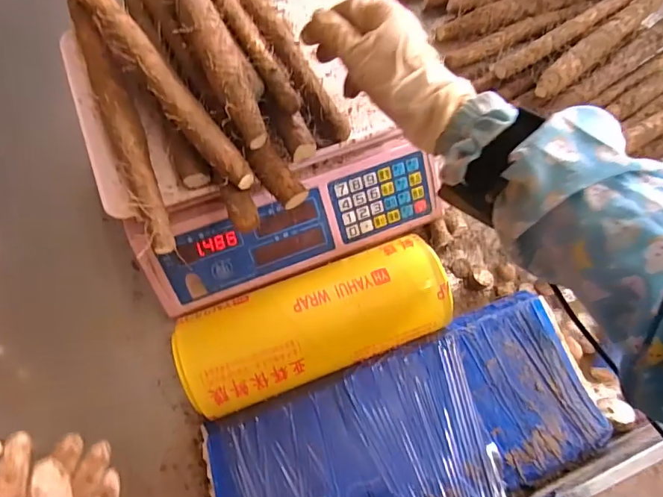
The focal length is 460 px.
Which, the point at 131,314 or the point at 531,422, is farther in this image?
the point at 131,314

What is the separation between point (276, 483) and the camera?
0.417 m

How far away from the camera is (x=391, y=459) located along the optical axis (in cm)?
42.2

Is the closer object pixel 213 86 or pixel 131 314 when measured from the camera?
pixel 213 86

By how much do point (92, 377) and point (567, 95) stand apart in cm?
73.9

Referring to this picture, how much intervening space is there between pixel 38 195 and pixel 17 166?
0.145 feet

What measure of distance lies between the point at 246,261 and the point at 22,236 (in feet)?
1.171

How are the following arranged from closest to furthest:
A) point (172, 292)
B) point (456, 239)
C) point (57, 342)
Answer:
point (172, 292), point (456, 239), point (57, 342)

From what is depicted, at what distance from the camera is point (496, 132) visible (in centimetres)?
31.4

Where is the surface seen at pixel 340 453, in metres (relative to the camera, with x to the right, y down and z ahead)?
(0.009, 0.194, 0.427)

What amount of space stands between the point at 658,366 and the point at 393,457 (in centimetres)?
24.3

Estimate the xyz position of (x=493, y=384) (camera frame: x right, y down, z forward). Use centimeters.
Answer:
(16.1, 13.6, 44.6)

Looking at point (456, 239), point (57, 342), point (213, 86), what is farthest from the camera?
point (57, 342)

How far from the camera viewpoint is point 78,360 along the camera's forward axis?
635 mm

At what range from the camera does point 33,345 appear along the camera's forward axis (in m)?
0.610

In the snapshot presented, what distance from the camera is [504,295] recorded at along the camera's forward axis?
527mm

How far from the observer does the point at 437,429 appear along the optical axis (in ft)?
1.405

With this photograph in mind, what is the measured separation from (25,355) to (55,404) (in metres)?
0.074

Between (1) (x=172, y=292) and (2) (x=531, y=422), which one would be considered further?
(1) (x=172, y=292)

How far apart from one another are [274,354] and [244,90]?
0.235 meters

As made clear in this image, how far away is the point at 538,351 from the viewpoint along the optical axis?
17.95 inches

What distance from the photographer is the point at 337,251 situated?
525 millimetres

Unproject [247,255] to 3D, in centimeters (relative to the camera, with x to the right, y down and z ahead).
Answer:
(-9.0, 0.8, 50.0)
